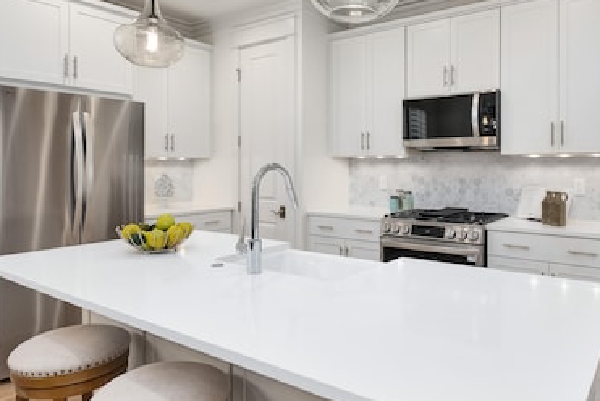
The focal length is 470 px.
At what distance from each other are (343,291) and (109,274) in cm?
87

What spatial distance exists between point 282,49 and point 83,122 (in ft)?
5.32

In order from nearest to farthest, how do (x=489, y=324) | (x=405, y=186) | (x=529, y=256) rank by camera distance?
(x=489, y=324)
(x=529, y=256)
(x=405, y=186)

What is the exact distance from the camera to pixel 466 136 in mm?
3178

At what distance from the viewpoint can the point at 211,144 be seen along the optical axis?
449 centimetres

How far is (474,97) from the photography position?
3107 millimetres

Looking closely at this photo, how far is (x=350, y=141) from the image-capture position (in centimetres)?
389

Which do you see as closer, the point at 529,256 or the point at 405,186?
the point at 529,256

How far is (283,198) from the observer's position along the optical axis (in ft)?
12.9

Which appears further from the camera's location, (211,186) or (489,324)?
(211,186)

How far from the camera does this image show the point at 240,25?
163 inches

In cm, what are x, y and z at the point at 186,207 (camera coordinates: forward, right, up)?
(422, -97, -5)

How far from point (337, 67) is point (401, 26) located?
67 centimetres

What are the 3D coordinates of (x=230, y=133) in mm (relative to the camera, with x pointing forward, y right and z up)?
(4315, -619, 622)

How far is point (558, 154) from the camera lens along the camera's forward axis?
2928 mm

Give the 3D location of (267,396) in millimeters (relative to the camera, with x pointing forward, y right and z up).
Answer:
(1481, -91, -594)

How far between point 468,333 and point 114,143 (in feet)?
9.59

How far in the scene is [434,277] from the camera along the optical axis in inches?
62.0

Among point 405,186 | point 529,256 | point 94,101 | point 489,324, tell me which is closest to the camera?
point 489,324

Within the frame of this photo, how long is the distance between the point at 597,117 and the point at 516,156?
0.70 meters

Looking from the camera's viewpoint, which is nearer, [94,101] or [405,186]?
[94,101]

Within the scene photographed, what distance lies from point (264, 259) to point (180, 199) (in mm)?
2761

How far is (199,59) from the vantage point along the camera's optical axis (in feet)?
14.2
